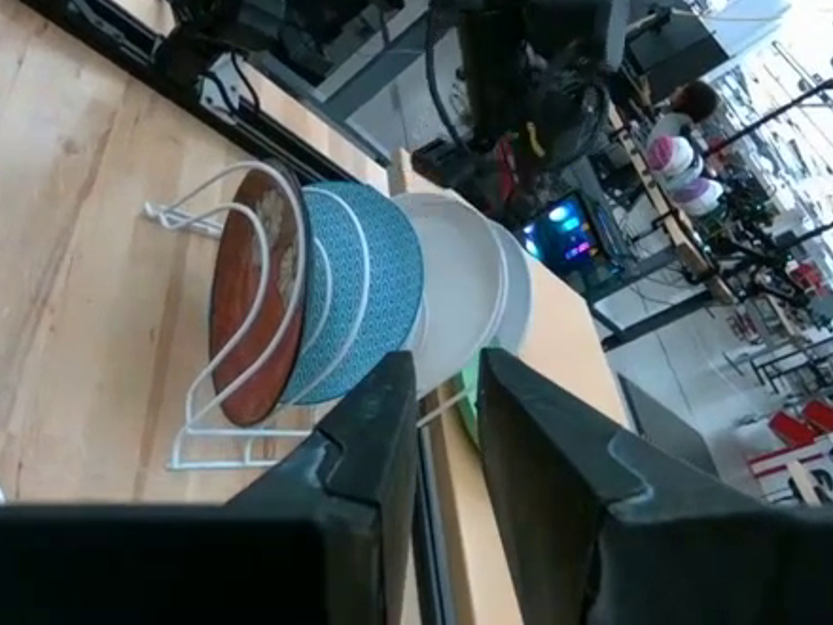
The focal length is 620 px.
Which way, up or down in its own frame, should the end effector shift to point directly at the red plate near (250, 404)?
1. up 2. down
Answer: 2.
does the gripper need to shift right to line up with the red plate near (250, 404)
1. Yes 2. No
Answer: 2.
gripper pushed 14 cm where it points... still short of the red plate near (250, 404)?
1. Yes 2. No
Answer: 1.
